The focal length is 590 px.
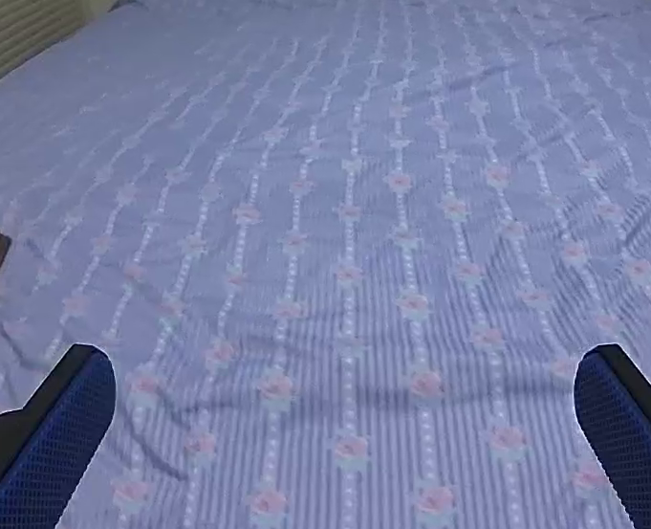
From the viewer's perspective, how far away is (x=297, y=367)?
44.4 centimetres

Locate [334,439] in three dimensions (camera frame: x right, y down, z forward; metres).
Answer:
(0.005, 0.120, 0.394)

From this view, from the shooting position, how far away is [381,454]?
38.1 cm

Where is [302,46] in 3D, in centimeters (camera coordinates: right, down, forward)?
(-4.4, -40.2, 104.5)

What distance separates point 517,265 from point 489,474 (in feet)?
0.683

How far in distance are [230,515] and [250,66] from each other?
2.630 feet

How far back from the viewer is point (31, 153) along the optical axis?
795 mm

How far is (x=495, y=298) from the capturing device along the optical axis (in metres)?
0.475

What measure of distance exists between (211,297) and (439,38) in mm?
714

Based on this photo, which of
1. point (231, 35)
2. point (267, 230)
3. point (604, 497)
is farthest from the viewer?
point (231, 35)

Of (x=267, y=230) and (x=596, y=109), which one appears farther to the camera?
(x=596, y=109)

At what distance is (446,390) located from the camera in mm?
410

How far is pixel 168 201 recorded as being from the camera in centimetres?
64.2

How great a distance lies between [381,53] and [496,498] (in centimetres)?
80.4

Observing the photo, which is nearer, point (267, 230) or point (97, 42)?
point (267, 230)

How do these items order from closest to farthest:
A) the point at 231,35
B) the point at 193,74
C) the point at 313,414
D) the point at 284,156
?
the point at 313,414 < the point at 284,156 < the point at 193,74 < the point at 231,35

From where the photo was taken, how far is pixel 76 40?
1.362 m

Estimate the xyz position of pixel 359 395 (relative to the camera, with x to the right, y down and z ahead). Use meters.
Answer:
(0.024, 0.094, 0.418)

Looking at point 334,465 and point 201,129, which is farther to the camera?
point 201,129

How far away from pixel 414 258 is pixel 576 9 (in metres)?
0.918

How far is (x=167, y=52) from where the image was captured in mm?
1122

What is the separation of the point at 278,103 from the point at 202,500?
59.7cm

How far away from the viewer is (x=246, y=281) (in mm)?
530
